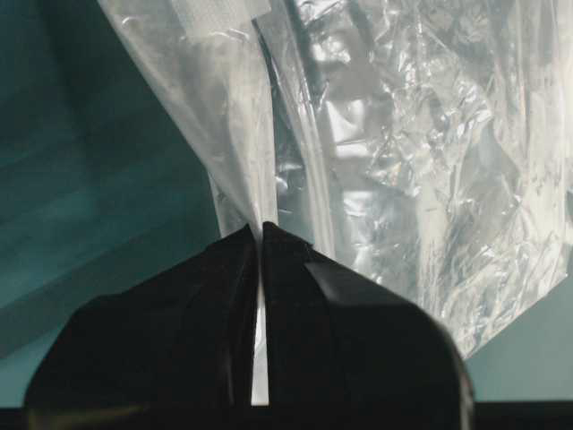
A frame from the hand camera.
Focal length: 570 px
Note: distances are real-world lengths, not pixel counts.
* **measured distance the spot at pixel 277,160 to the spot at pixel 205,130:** 2.6 cm
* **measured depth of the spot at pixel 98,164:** 15.1 cm
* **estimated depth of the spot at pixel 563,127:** 29.1 cm
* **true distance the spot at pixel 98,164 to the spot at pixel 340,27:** 9.3 cm
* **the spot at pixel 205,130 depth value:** 17.6 cm
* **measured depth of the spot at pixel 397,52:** 20.3 cm
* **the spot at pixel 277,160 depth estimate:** 18.7 cm
